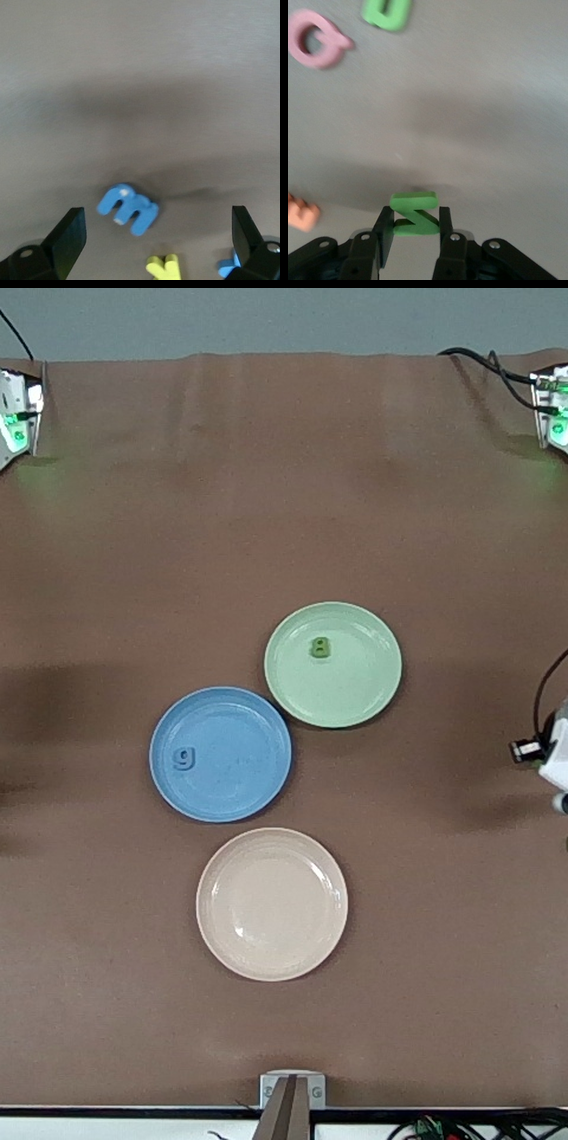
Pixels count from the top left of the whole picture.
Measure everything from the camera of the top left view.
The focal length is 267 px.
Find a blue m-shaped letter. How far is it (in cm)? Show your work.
Pixel: (127, 207)
Edges: (105, 193), (151, 223)
Size in the image = √((151 - 105)² + (223 - 193)²) = 55 px
Actual size ≈ 3.7 cm
Depth = focal length · actual size / size in the image = 267 · 3.7 / 55 = 18.0 cm
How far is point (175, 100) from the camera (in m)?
0.17
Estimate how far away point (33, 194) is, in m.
0.19
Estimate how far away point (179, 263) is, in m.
0.19
